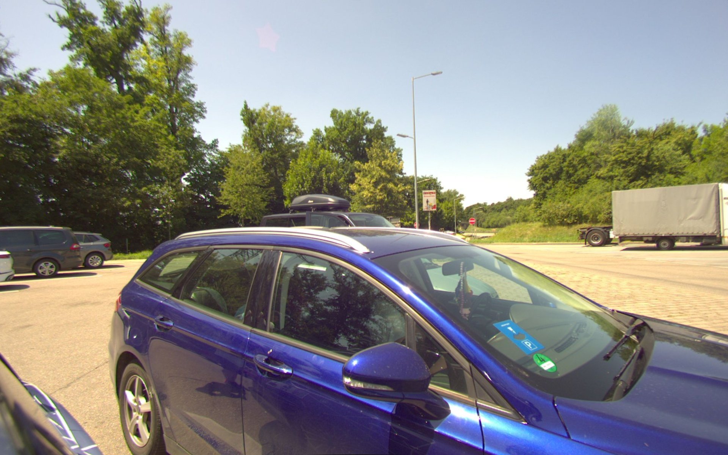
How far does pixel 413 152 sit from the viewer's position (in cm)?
2725

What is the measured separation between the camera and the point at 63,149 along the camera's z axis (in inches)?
891

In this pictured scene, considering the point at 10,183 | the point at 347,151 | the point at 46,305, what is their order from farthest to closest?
the point at 347,151 → the point at 10,183 → the point at 46,305

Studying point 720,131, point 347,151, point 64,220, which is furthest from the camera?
point 347,151

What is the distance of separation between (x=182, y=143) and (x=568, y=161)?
42.6 meters

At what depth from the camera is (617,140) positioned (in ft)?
150

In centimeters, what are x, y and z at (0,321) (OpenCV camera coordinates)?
(-612, 159, 647)

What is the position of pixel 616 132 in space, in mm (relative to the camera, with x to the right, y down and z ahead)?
(28398, -9974, 41640)

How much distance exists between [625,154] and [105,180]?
44.6m

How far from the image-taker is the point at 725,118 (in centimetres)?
3505

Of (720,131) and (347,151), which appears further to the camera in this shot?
(347,151)

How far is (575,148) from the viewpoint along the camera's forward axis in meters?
49.9

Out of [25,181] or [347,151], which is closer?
[25,181]

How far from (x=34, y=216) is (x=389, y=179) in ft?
67.5

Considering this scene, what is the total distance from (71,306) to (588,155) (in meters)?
53.7

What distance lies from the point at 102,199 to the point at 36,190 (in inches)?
131

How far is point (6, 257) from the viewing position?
10.2 metres

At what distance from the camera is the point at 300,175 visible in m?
35.0

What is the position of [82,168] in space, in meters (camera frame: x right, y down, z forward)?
(-18.08, -3.66, 24.77)

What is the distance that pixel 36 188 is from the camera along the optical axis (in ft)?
74.8

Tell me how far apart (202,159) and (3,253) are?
1288 inches

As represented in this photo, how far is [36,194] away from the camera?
880 inches

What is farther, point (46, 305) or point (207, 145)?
point (207, 145)
